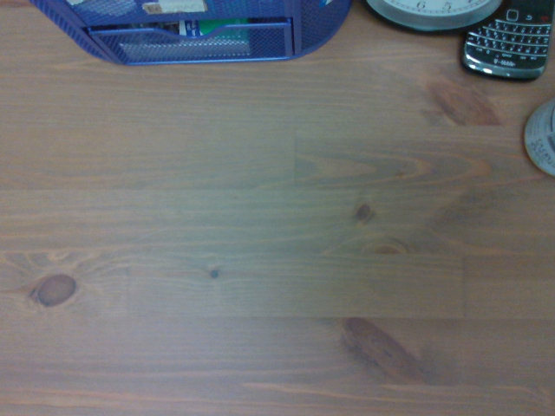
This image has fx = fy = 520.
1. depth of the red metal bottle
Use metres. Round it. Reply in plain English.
There isn't a red metal bottle in this view.
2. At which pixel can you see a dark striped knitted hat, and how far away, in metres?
I can't answer that: there isn't a dark striped knitted hat in the photo.
